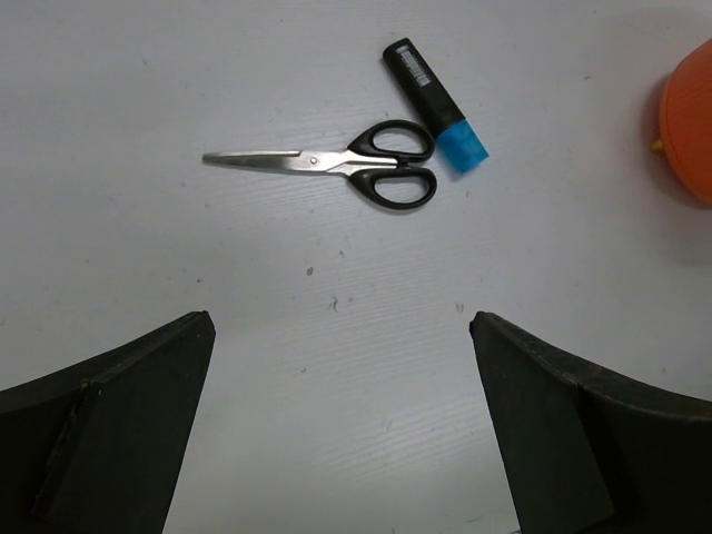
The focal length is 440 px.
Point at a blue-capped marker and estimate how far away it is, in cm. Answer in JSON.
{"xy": [453, 134], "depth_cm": 30.3}
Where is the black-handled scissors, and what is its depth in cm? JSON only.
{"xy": [367, 164], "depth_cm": 29.9}
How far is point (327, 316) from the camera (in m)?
0.287
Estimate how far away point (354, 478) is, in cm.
27.9
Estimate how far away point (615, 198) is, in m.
0.345
